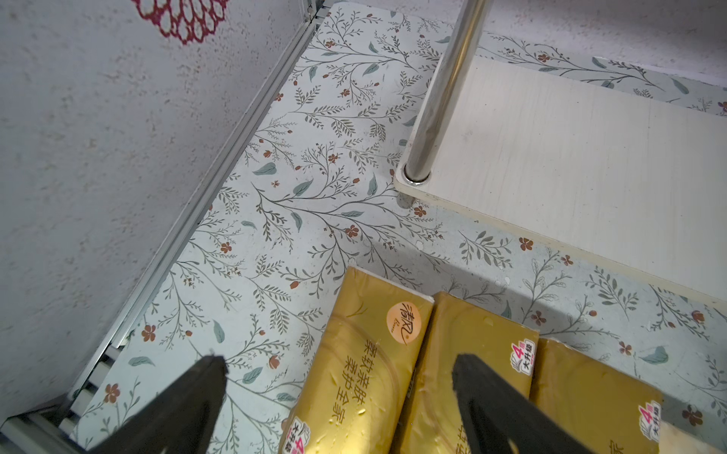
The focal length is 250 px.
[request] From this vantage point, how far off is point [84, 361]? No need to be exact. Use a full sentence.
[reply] The camera sees point [84, 361] at a depth of 12 in.
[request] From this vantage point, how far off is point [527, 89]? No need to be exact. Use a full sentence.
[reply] The camera sees point [527, 89] at a depth of 12 in.
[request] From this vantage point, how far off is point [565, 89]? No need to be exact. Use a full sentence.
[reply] The camera sees point [565, 89] at a depth of 11 in.
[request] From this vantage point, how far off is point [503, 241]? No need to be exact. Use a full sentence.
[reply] The camera sees point [503, 241] at a depth of 12 in.
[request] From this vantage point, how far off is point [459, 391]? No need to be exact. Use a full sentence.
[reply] The camera sees point [459, 391] at a depth of 4 in.
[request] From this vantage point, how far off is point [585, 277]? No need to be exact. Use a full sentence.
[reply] The camera sees point [585, 277] at a depth of 11 in.
